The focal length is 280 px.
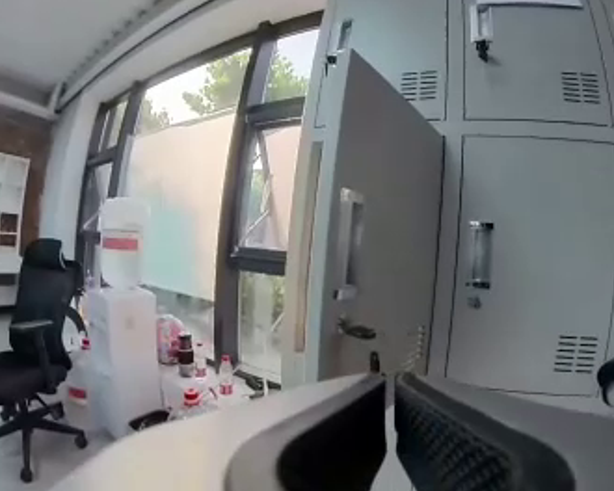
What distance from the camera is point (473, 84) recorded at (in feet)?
1.276

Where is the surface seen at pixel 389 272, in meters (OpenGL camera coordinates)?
(0.099, -0.034, -0.329)

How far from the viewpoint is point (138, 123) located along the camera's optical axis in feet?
8.692

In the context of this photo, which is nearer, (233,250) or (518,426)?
(518,426)

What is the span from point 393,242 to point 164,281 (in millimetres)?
2240

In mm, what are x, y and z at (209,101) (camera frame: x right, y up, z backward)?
(-778, 1068, -2036)

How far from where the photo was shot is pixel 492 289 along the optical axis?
14.45 inches

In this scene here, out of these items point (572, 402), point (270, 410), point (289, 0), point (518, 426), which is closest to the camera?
point (518, 426)

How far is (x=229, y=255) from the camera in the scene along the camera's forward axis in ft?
5.730

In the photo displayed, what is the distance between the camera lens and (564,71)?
29.9 centimetres

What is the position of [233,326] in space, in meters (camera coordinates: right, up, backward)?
(-0.470, -0.502, -1.782)

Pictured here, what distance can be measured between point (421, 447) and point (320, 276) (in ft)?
0.596

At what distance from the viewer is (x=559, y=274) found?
1.018ft

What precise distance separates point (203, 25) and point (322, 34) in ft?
5.964

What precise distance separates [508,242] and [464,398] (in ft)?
1.259

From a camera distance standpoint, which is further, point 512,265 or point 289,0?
point 289,0

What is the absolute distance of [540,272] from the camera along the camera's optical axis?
1.072ft

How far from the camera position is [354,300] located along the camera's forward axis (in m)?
0.282

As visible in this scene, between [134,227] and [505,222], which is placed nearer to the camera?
[505,222]

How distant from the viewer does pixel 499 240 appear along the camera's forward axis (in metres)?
0.364

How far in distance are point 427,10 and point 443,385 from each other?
0.666 m

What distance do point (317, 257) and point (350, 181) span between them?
0.083 metres

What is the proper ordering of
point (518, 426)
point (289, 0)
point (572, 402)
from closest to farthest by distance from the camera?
point (518, 426) → point (572, 402) → point (289, 0)
